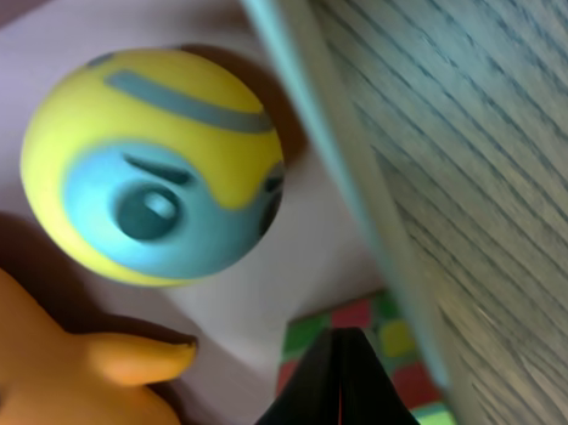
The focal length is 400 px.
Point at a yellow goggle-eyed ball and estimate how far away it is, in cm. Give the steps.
Location: (151, 158)
Endpoints: (22, 167), (282, 167)
Size in the image = 282 - 22 = 260 px
Actual size ≈ 6.2 cm
Depth = focal length · actual size / size in the image = 400 · 6.2 / 260 = 9.5 cm
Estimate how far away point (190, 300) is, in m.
0.152
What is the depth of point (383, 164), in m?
0.132
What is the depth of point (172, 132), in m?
0.088
